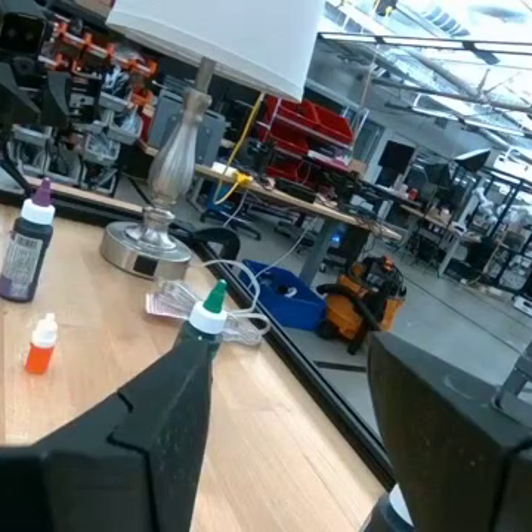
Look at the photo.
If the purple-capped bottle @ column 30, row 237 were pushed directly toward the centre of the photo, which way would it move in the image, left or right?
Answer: right
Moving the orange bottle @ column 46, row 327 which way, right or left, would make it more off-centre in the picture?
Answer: left
